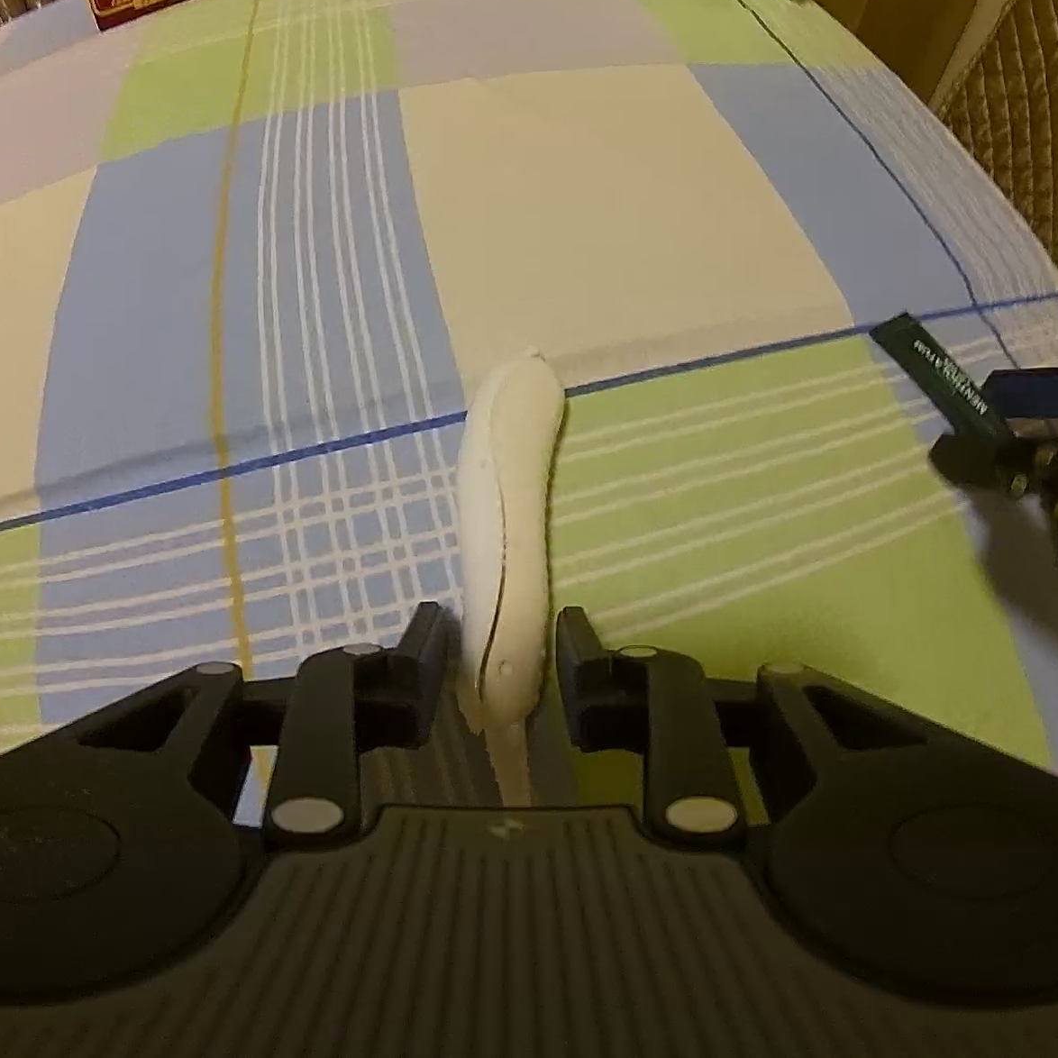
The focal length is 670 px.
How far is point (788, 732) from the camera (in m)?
0.074
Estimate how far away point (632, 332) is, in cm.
21.1
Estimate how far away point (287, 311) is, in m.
0.211
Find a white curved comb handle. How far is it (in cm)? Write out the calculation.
Position in the image: (508, 507)
Opposite edges: (462, 573), (550, 578)
Size in pixels = sqrt((550 - 462)^2 + (578 - 573)^2) = 88 px
Real size ≈ 2.2 cm
Distance from the camera = focal length * real size / size in pixels = 670 * 2.2 / 88 = 16.8 cm
